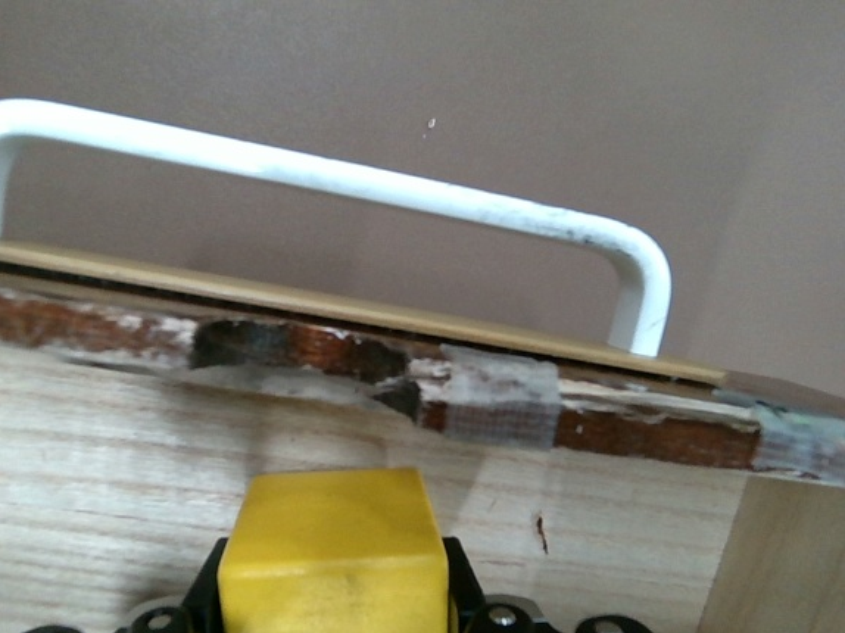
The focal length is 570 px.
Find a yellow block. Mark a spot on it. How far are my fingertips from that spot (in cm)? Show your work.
Where the fingertips would meet: at (340, 563), depth: about 16.4 cm
Yellow block: at (333, 588), depth: about 12.4 cm
Ahead = object depth - fingertip depth = 12.4 - 16.4 = -4.0 cm
Right of the fingertips: about 0.1 cm
Down from the fingertips: about -0.9 cm
Straight-line distance = sqrt(ahead^2 + right^2 + down^2) = sqrt((-4.0)^2 + 0.1^2 + (-0.9)^2) = 4.1 cm
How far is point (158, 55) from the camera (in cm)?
24.2
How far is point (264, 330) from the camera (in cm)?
10.3
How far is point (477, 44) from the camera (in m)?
0.25
